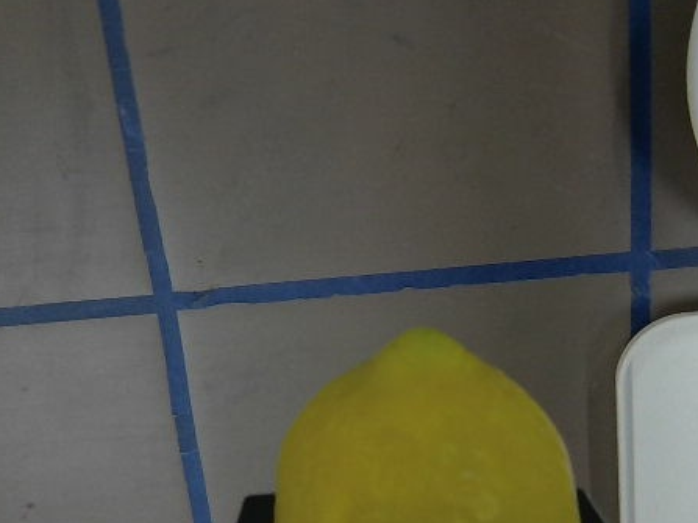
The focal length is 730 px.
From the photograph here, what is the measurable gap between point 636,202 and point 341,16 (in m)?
0.164

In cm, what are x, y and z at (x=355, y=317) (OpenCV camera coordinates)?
(0.3, 2.8, 36.5)

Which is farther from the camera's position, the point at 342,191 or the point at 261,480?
the point at 261,480

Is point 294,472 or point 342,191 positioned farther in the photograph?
point 342,191

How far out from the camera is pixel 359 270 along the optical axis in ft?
1.176

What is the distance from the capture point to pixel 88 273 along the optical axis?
36.3 centimetres

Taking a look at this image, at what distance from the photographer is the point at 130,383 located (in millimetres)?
378

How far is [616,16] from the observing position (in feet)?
1.063

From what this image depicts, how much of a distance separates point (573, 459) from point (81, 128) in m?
0.299

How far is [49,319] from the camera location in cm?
37.0

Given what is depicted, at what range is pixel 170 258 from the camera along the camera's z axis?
0.360m

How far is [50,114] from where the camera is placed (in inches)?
13.50

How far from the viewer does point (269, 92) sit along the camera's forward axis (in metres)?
0.337

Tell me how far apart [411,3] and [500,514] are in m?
0.253

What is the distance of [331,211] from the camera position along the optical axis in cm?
35.1

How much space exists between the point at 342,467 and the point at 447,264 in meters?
0.228

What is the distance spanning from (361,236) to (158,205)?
0.099 m

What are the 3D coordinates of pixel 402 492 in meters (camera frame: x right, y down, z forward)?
(0.010, 0.042, 0.132)

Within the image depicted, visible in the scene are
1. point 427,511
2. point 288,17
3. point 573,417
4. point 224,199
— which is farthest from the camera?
point 573,417

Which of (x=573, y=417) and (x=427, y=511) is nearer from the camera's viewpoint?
(x=427, y=511)

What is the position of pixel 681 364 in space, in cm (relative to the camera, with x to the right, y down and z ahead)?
(16.8, 5.2, 36.5)

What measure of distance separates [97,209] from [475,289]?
0.619 feet

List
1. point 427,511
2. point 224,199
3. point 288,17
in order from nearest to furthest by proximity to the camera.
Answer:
1. point 427,511
2. point 288,17
3. point 224,199
